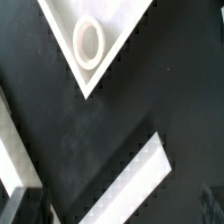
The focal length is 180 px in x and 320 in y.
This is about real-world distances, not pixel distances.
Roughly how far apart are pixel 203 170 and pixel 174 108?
60mm

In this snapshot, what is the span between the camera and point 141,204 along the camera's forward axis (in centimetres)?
24.6

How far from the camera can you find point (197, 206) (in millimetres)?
242

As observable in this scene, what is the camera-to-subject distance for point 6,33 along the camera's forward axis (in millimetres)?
227

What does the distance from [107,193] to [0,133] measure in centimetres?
13.7

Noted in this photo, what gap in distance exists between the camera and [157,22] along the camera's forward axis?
215 millimetres

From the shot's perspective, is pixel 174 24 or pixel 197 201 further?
pixel 197 201

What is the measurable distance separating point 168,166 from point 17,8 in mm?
212

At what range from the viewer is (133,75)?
0.737 feet

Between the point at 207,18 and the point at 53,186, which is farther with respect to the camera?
the point at 53,186

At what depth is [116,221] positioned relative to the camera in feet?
0.72

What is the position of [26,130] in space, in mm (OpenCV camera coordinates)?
(-113, 14, 241)

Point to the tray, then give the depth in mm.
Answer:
(120,8), 214 mm

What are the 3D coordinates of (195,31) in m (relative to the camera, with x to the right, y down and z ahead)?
(0.100, -0.055, 0.214)

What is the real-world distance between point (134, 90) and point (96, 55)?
2.15 inches

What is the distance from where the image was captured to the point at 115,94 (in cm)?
22.9

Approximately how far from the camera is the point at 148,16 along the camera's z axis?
0.21 meters
